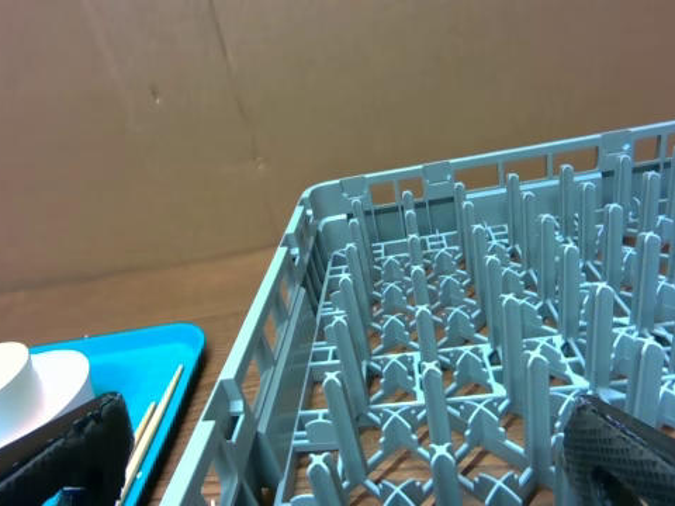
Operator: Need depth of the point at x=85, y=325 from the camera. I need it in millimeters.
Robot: 563 mm.
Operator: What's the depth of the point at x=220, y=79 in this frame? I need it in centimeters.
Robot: 55 cm.
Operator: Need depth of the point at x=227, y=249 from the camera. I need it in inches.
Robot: 26 in.
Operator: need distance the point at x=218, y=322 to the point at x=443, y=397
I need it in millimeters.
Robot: 321 mm.
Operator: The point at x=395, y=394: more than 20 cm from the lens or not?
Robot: Yes.
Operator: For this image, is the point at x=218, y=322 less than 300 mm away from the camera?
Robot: No.
